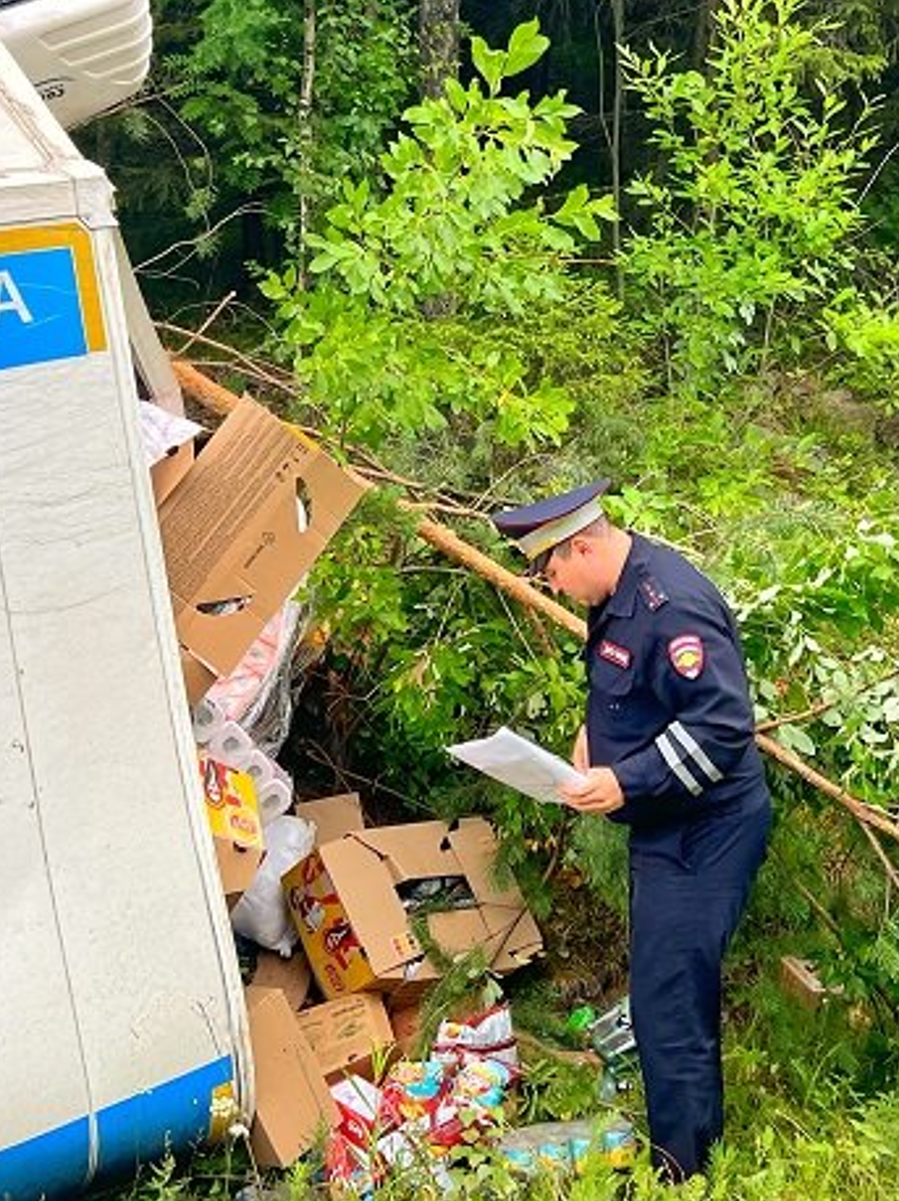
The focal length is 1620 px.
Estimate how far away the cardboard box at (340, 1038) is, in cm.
425.8
